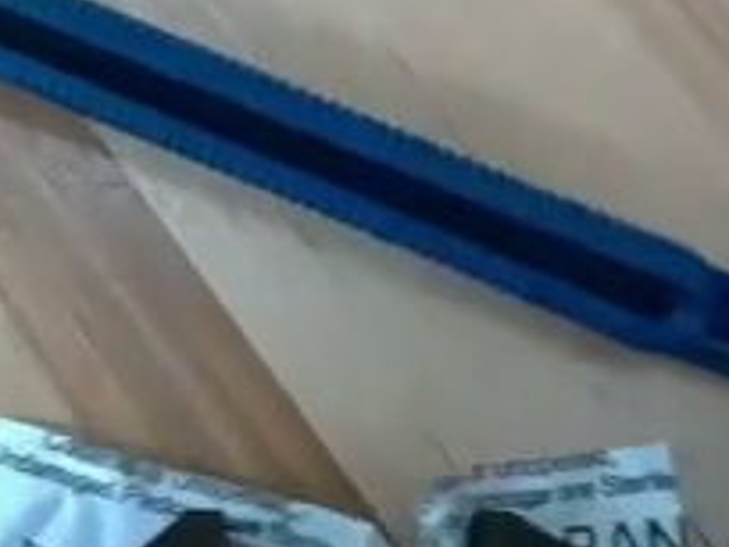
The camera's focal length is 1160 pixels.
Operator: Please determine how far apart the surface at 441,84 and the surface at 48,205 are.
Robot: 3.6 cm
Operator: What's the distance from my viewpoint to the surface at 166,352?
Robot: 9.8 cm
Operator: Find the distance between the surface at 455,387 and the camera.
Robot: 10.0 cm
Operator: Find the real distance, not the image one, between the surface at 148,434 and the surface at 455,387.
Robot: 2.7 cm
Operator: I want to know how far the surface at 48,205 is from the camera.
Robot: 9.7 cm
Operator: Report the depth value at the surface at 441,84.
Robot: 10.4 cm
